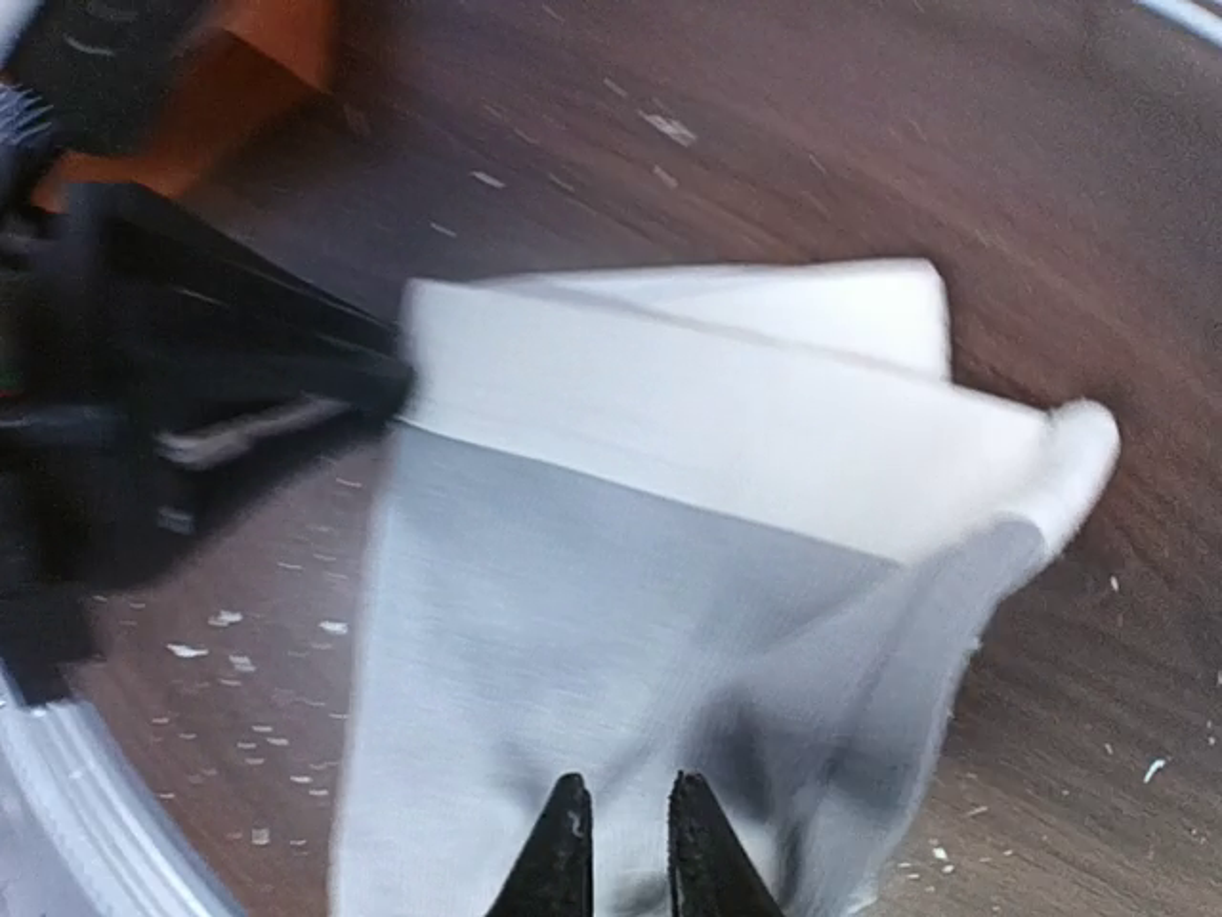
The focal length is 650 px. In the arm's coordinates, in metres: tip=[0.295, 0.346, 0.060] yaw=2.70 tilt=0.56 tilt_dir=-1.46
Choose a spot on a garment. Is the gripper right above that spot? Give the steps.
Garment: at (707, 526)
Spot straight below the gripper: (692, 714)
Error right in the picture ≈ 0.003 m
Error up in the picture ≈ 0.042 m
Picture right, in the arm's axes = (cos(yaw), sin(yaw)) = (cos(2.70), sin(2.70)) = (-0.904, 0.427)
Picture up, in the arm's axes = (-sin(yaw), cos(yaw)) = (-0.427, -0.904)
Move = error right * picture right + error up * picture up = 0.003 * (-0.904, 0.427) + 0.042 * (-0.427, -0.904) = (-0.021, -0.037) m
Target = tip + move = (0.295, 0.346) + (-0.021, -0.037) = (0.274, 0.309) m
Length of the move = sqrt((-0.021)^2 + (-0.037)^2) = 0.043 m
Lined up (within 0.02 m)? 0.043 >= 0.02, so no
